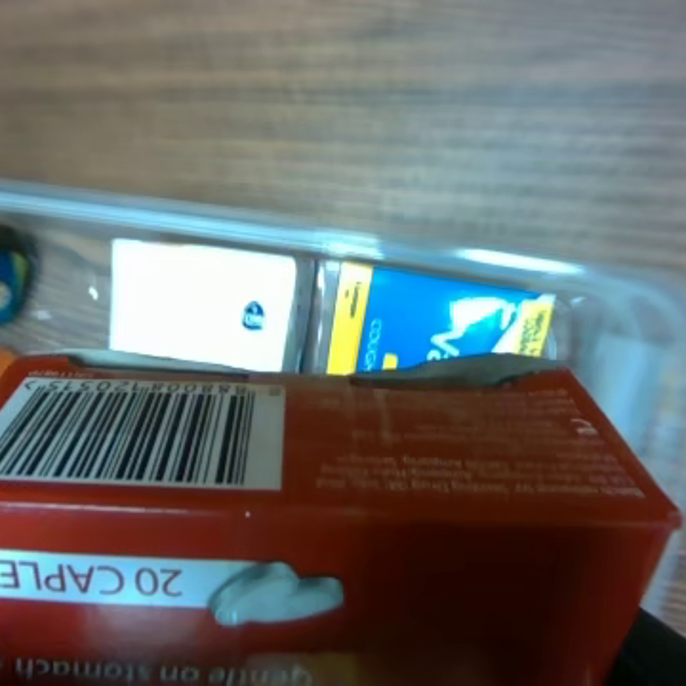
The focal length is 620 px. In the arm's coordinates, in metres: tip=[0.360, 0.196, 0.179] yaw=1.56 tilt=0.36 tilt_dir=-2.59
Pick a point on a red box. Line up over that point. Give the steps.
Red box: at (202, 526)
Where the gripper would land: (361, 366)
Offset right in the picture ≈ 0.002 m
Offset up in the picture ≈ 0.024 m, ignoring height (the point only appears below the landing spot because of the viewpoint)
Picture right, in the arm's axes = (cos(yaw), sin(yaw)) = (cos(1.56), sin(1.56)) = (0.011, 1.000)
Picture up, in the arm's axes = (-sin(yaw), cos(yaw)) = (-1.000, 0.011)
Move = offset right × picture right + offset up × picture up = 0.002 × (0.011, 1.000) + 0.024 × (-1.000, 0.011) = (-0.024, 0.002) m
Target = tip + move = (0.360, 0.196) + (-0.024, 0.002) = (0.336, 0.198) m
Distance to move = √((-0.024)² + 0.002²) = 0.024 m
Already lined up (within 0.02 m)? 0.024 ≥ 0.02, so no
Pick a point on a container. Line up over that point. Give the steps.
Container: at (627, 370)
Where the gripper would land: (361, 366)
Offset right in the picture ≈ 0.091 m
Offset up in the picture ≈ 0.013 m
Picture right, in the arm's axes = (cos(yaw), sin(yaw)) = (cos(1.56), sin(1.56)) = (0.011, 1.000)
Picture up, in the arm's axes = (-sin(yaw), cos(yaw)) = (-1.000, 0.011)
Move = offset right × picture right + offset up × picture up = 0.091 × (0.011, 1.000) + 0.013 × (-1.000, 0.011) = (-0.012, 0.091) m
Target = tip + move = (0.360, 0.196) + (-0.012, 0.091) = (0.348, 0.287) m
Distance to move = √((-0.012)² + 0.091²) = 0.092 m
Already lined up (within 0.02 m)? 0.092 ≥ 0.02, so no
